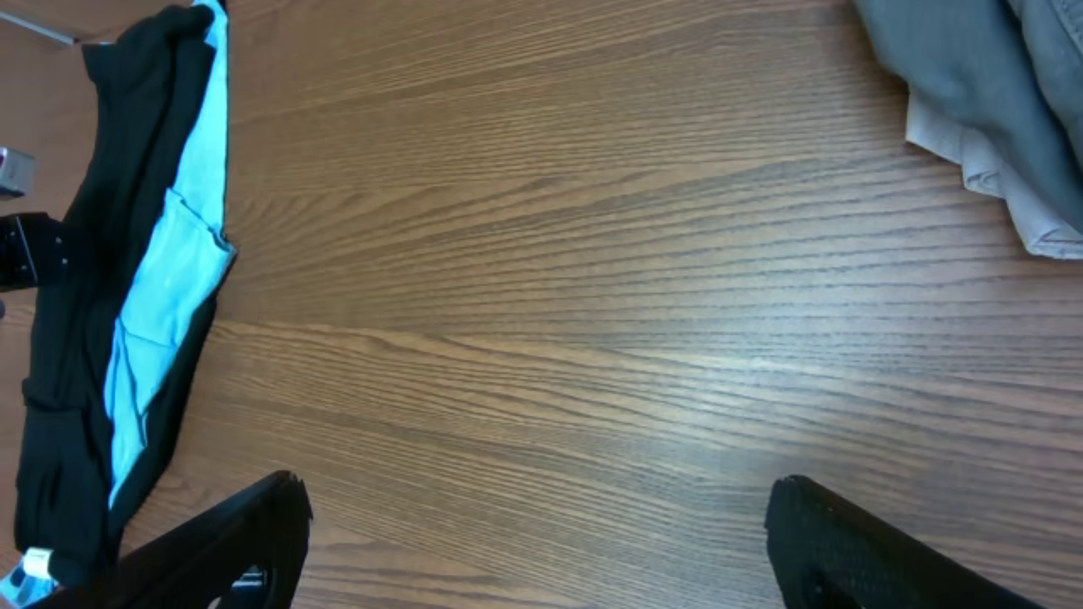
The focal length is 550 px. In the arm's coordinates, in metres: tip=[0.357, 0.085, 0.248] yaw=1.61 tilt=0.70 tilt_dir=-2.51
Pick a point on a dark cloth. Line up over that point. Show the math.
Dark cloth: pixel (950, 44)
Going straight down, the gripper lands at: (723, 415)
Offset right in the image ≈ 0.110 m
Offset up in the image ≈ 0.166 m
Image right, in the arm's axes = (cos(yaw), sin(yaw)) = (cos(1.61), sin(1.61)) = (-0.039, 0.999)
Image up, in the arm's axes = (-sin(yaw), cos(yaw)) = (-0.999, -0.039)
Move = offset right · image right + offset up · image up = 0.110 · (-0.039, 0.999) + 0.166 · (-0.999, -0.039) = (-0.170, 0.103) m
Target = tip + move = (0.357, 0.085) + (-0.170, 0.103) = (0.187, 0.188) m
Length of the move = √((-0.170)² + 0.103²) = 0.199 m
Lined up before the move (within 0.02 m)? 0.199 ≥ 0.02, so no
